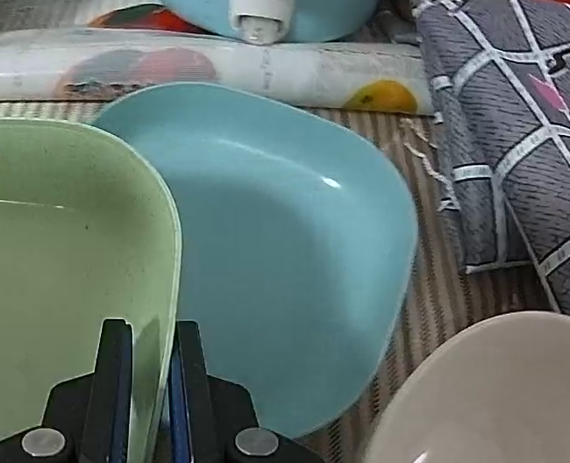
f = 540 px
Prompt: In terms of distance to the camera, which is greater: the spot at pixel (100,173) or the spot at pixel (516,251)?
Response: The spot at pixel (516,251).

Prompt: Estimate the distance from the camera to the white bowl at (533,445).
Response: 17.4 cm.

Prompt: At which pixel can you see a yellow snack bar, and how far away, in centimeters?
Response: Not in frame.

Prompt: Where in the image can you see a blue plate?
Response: (296,242)

